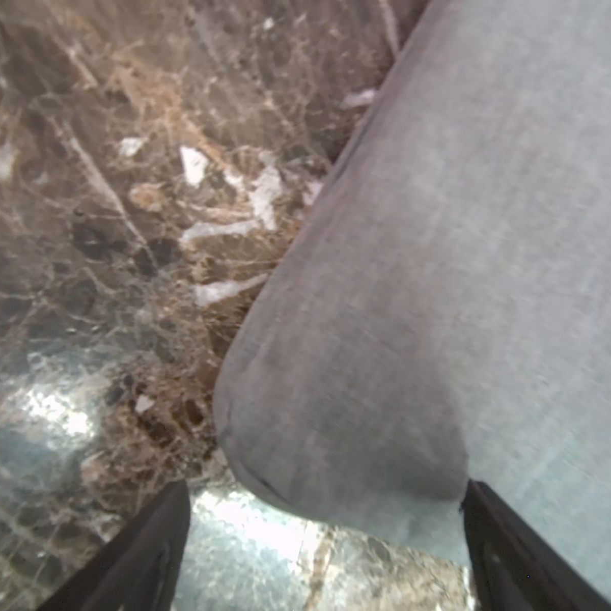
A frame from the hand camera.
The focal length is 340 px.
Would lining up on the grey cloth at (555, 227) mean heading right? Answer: Yep
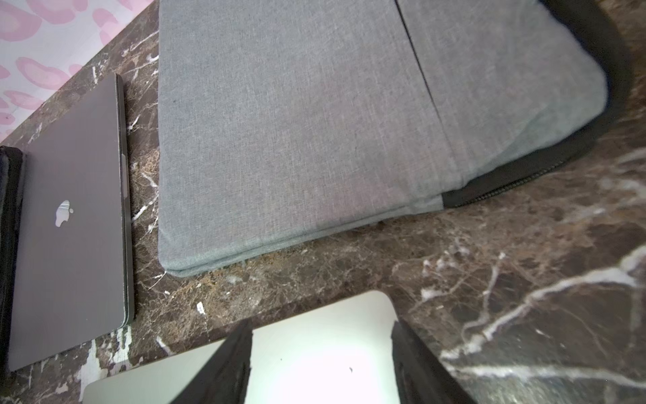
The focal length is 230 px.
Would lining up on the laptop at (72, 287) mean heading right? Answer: Nope
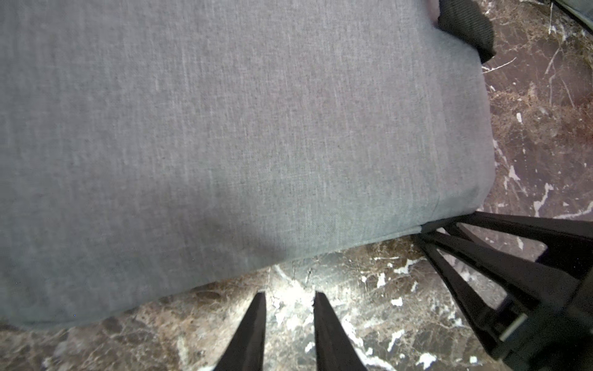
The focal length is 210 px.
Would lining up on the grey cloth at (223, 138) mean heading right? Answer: Nope
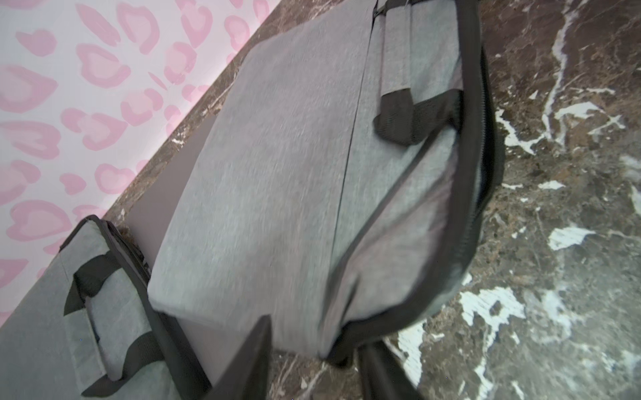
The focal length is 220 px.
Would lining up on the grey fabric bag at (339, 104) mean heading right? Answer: Yep
